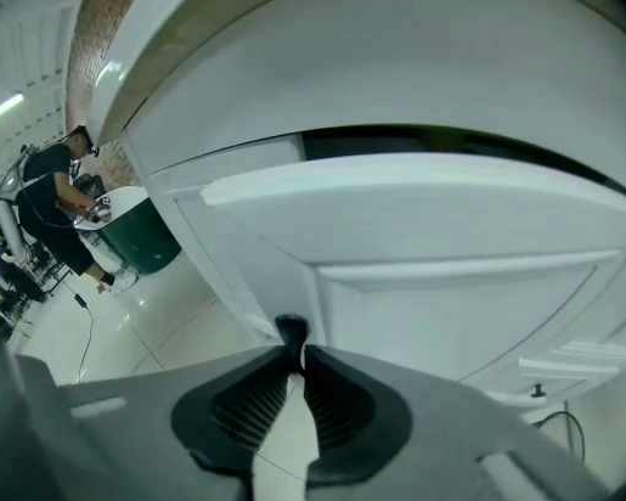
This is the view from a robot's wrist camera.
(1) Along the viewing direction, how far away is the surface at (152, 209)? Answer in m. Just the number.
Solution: 0.971
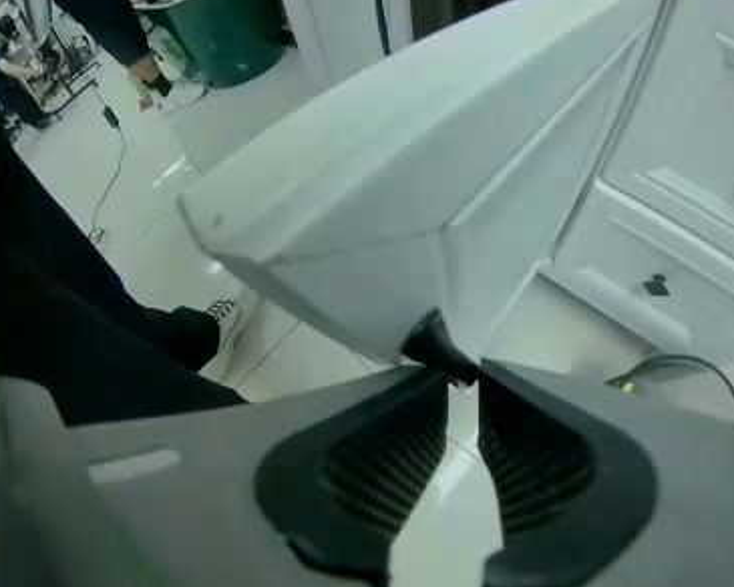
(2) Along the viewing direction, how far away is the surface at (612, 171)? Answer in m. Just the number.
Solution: 0.222
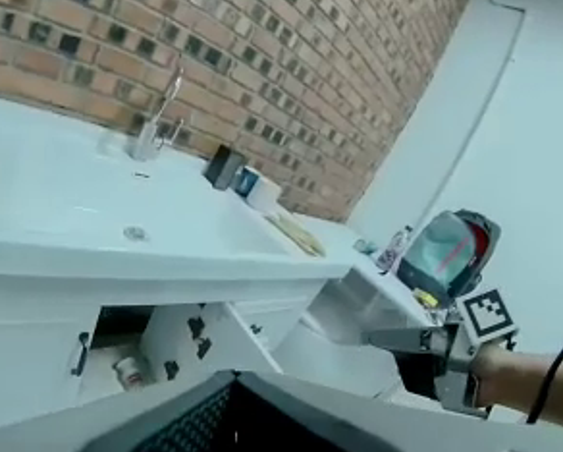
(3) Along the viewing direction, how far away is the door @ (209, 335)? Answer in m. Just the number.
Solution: 0.631
